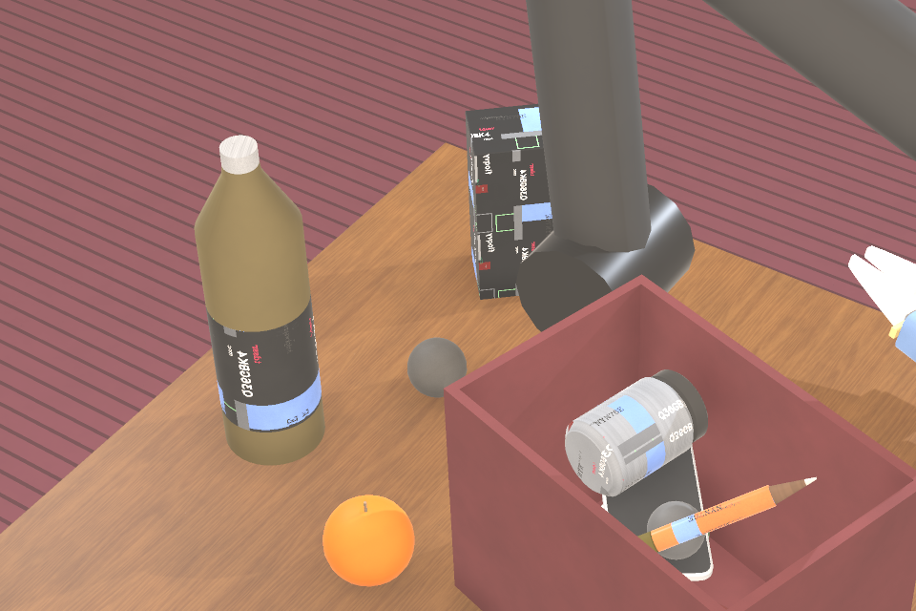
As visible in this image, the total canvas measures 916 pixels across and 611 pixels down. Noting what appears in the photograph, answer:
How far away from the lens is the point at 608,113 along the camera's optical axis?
1652 millimetres

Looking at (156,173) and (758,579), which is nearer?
(758,579)

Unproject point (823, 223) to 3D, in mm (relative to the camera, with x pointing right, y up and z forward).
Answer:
(586, 131, 3378)

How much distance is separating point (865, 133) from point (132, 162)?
1241 mm

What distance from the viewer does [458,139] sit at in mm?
3585

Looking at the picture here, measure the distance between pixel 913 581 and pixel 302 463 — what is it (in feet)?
1.806

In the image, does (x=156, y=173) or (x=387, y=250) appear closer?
(x=387, y=250)

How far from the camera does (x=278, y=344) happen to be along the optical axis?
1.741m

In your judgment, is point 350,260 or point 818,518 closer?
point 818,518

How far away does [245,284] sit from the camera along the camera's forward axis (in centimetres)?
169.4

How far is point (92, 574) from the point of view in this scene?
1741 mm

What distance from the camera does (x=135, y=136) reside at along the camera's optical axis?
362.7 cm

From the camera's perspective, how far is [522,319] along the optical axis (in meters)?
1.961

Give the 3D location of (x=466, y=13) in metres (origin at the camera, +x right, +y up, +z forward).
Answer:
(0.015, 0.536, 3.878)

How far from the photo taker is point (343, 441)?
184.7cm

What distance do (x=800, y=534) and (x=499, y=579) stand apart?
236 millimetres

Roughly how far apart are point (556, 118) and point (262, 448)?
0.395 meters
